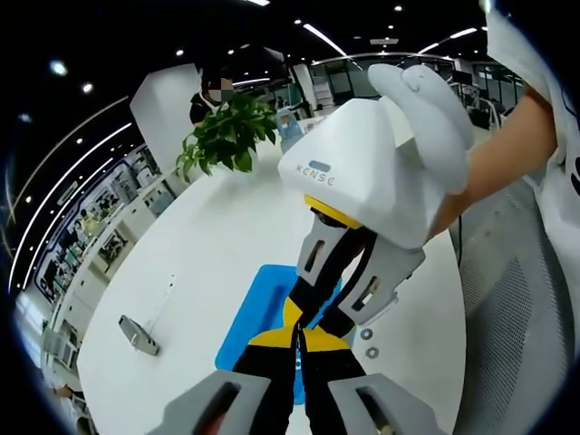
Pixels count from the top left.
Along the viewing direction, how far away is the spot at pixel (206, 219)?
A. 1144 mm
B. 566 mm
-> B. 566 mm
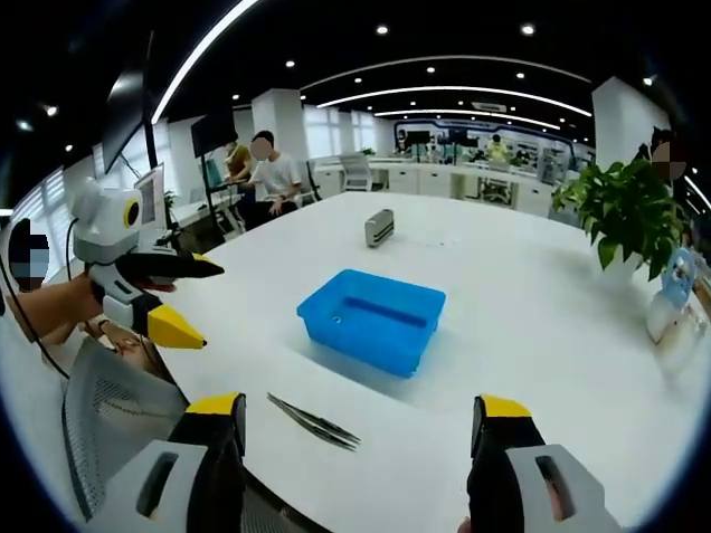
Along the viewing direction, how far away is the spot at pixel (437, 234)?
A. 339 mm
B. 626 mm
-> B. 626 mm
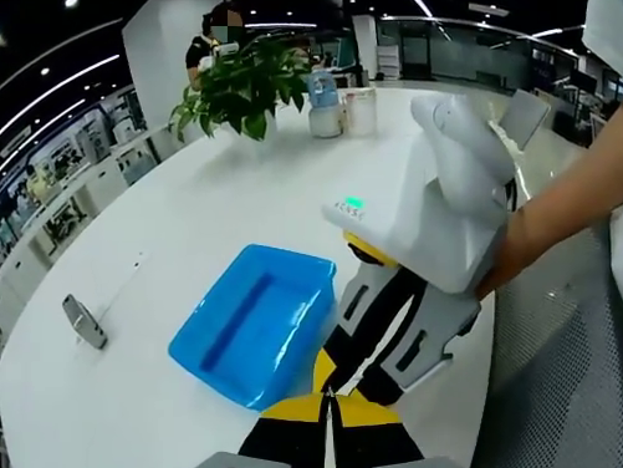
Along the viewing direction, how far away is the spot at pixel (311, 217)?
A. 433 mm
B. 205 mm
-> A. 433 mm
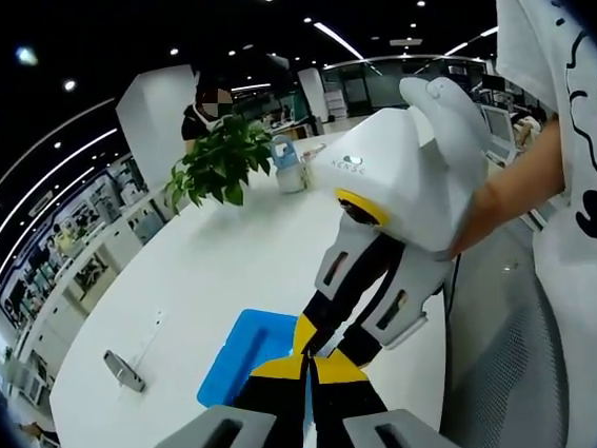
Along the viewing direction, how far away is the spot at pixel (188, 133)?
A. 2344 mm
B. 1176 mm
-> B. 1176 mm
